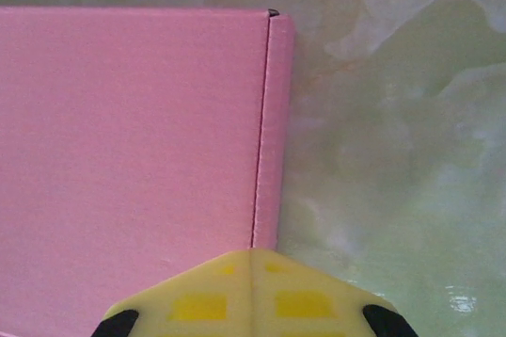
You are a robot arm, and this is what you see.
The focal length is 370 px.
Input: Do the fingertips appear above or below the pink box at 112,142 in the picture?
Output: Below.
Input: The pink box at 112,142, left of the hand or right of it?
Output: left
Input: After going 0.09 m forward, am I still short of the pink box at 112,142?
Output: No.
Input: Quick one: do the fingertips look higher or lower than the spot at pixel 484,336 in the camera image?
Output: Higher.
